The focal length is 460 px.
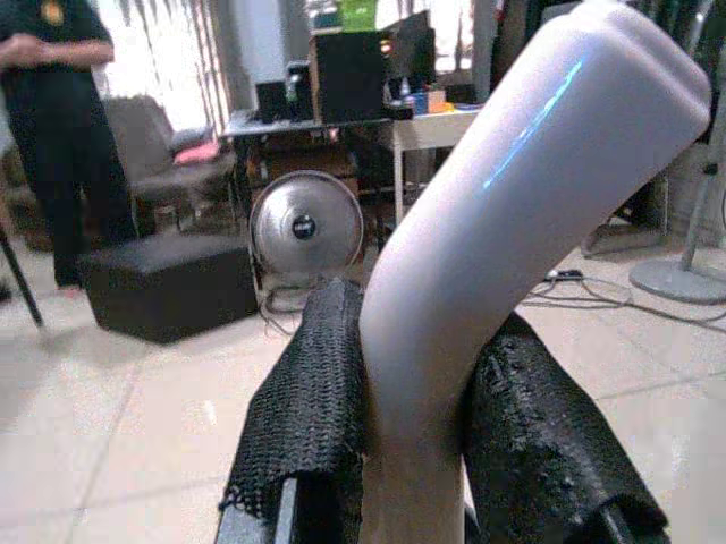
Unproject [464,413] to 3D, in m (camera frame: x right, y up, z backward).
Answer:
(0.016, -0.024, -0.073)

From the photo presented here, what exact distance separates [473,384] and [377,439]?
0.018 m

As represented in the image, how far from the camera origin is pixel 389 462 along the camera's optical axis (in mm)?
77

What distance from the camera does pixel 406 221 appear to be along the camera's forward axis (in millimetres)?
75

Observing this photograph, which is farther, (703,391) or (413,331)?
(703,391)

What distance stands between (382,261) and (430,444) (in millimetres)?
31

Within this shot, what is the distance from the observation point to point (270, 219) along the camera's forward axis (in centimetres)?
161.5

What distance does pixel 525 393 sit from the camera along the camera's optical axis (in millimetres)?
59

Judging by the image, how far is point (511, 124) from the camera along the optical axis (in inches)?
2.50

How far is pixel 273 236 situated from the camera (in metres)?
1.613

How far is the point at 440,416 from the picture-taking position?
0.239 ft

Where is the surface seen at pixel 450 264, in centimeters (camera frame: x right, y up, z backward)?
(1.3, 0.0, -6.5)

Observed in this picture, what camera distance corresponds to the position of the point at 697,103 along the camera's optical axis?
2.48 inches

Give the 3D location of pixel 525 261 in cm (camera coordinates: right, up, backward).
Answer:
(2.3, 0.1, -6.5)

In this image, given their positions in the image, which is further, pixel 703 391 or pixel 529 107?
pixel 703 391

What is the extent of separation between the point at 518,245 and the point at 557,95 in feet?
0.068

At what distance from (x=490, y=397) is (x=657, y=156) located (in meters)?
0.041

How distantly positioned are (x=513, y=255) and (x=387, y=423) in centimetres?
3.3

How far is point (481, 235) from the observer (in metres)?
0.063

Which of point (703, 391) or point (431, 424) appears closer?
point (431, 424)
